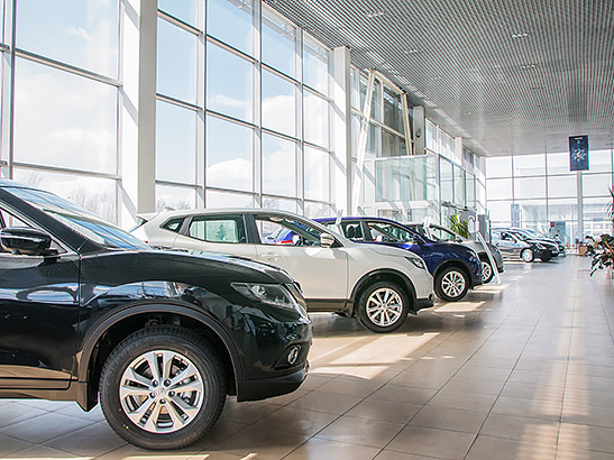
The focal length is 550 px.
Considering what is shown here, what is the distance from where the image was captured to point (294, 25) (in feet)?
50.5

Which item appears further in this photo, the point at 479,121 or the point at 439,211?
the point at 479,121

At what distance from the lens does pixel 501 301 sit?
9.95 metres

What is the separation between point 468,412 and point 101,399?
7.55ft

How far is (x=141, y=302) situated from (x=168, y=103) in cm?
892

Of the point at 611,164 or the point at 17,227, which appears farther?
the point at 611,164

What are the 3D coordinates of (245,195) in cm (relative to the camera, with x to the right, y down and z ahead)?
(-147, -82, 1315)

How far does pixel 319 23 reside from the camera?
14794mm

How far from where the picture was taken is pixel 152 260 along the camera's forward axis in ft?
9.82

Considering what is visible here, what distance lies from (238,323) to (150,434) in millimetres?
746

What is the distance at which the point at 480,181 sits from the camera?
3845 cm

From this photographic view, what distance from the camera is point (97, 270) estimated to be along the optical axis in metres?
2.91

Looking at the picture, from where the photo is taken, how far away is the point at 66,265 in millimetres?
2894

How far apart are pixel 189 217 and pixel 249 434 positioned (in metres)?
3.24

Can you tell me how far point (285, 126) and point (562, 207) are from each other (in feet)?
94.4

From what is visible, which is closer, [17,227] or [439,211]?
[17,227]

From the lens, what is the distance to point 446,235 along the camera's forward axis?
551 inches

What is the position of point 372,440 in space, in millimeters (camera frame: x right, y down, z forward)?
(372, 1202, 3159)

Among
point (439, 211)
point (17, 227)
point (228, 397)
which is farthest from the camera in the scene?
point (439, 211)

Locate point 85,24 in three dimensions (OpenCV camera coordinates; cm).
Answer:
(-382, -356, 950)

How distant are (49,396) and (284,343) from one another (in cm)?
126

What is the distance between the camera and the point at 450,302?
10.0 metres

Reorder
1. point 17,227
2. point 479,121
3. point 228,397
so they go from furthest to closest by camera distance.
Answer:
point 479,121
point 228,397
point 17,227
